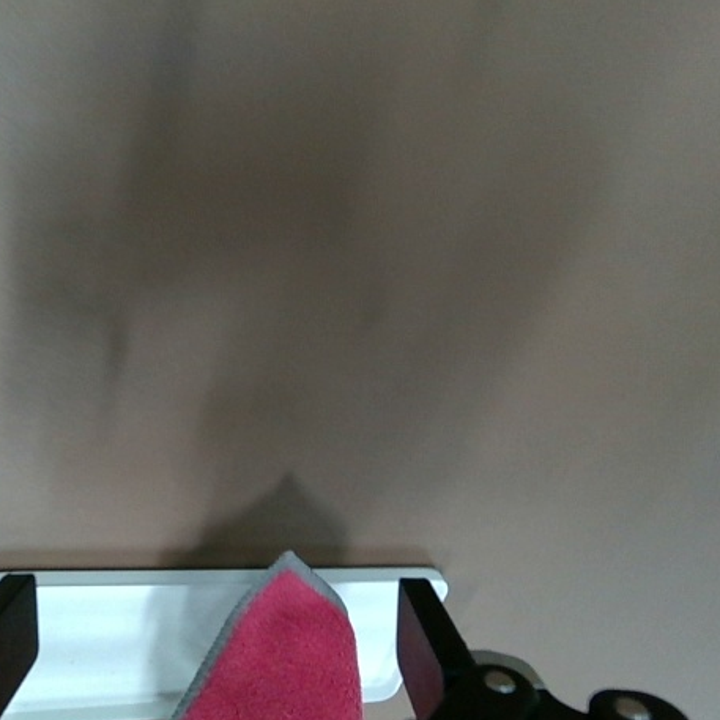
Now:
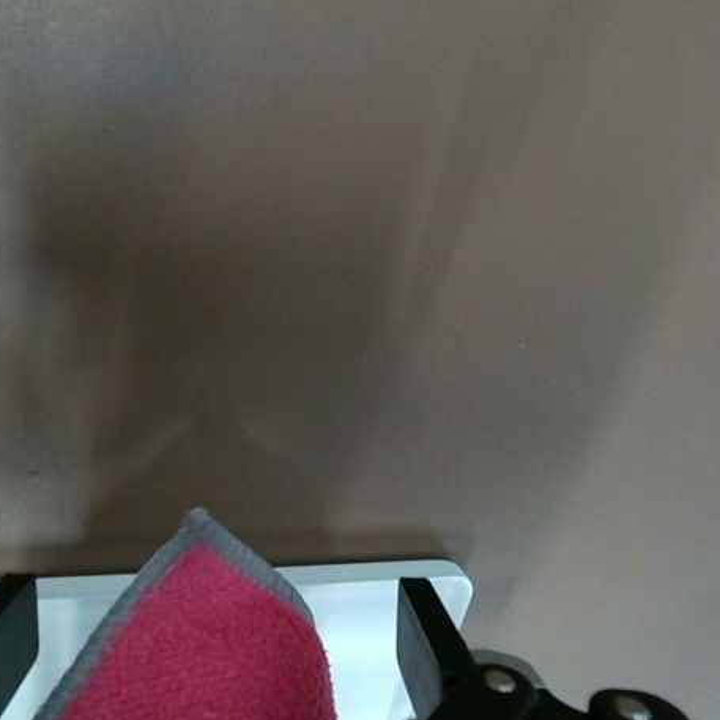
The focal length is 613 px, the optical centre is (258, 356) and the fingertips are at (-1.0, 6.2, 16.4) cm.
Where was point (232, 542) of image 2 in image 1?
[307, 574]
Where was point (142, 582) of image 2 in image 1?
[245, 605]
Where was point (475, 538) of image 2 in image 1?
[451, 550]
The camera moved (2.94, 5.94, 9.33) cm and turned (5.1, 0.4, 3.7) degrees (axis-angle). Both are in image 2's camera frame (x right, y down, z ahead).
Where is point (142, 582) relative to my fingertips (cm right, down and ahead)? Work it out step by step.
Match in image 1: (245, 605)
Lens distortion: small
With the camera's turn undone = (245, 605) rotated by (-5.1, -0.4, -3.7) degrees = (259, 672)
Disparity in x = 259 - 142 = 117 px
Pixels from centre = 259 - 258 = 1 px
Depth = (focal length × move right - pixels from centre × move ahead) / disparity = (613 × 2.94 - 1 × 9.33) / 117 = (1802.22 - 9.33) / 117 = 1792.89 / 117 = 15.3 cm
Right of the camera = (x - centre x) × depth / focal length = (142 - 258) × 15.3 / 613 = -2.9 cm
Down from the camera = (y - centre y) × depth / focal length = (582 - 356) × 15.3 / 613 = 5.6 cm
Offset = (right, down, depth) - fingertips = (-2.9, 5.6, 15.3) - (-1.0, 6.2, 16.4) = (-1.9, -0.6, -1.1) cm
Between the fingers? yes
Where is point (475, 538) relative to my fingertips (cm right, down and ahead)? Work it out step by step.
Match in image 1: (451, 550)
Lens distortion: small
With the camera's turn undone = (451, 550) rotated by (-5.1, -0.4, -3.7) degrees = (467, 598)
Disparity in y = 598 - 538 = 60 px
Pixels from centre = 598 - 356 = 242 px
Depth = (focal length × move down - pixels from centre × move ahead) / disparity = (613 × 5.94 - 242 × 9.33) / 60 = (3641.22 - 2257.86) / 60 = 1383.36 / 60 = 23.1 cm
Right of the camera = (x - centre x) × depth / focal length = (475 - 258) × 23.1 / 613 = 8.2 cm
Down from the camera = (y - centre y) × depth / focal length = (538 - 356) × 23.1 / 613 = 6.9 cm
Offset = (right, down, depth) - fingertips = (8.2, 6.9, 23.1) - (-1.0, 6.2, 16.4) = (9.2, 0.7, 6.7) cm
Between the fingers? no
